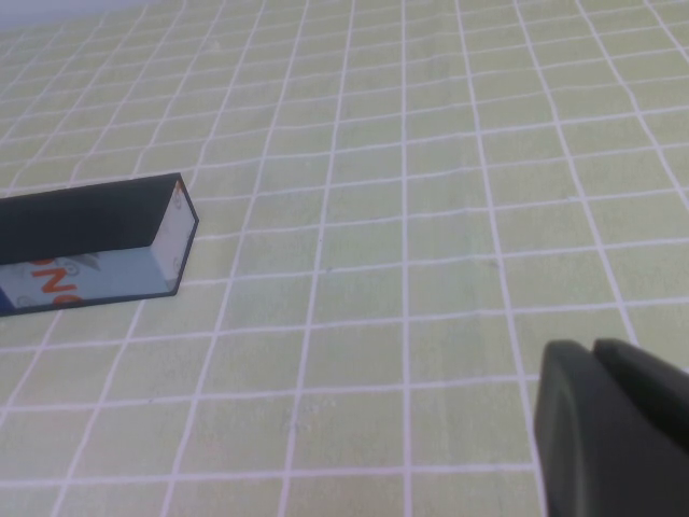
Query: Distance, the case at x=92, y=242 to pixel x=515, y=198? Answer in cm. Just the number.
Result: 24.0
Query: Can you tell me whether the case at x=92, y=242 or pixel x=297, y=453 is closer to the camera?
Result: pixel x=297, y=453
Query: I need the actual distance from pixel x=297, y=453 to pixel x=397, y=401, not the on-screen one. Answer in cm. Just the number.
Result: 4.9
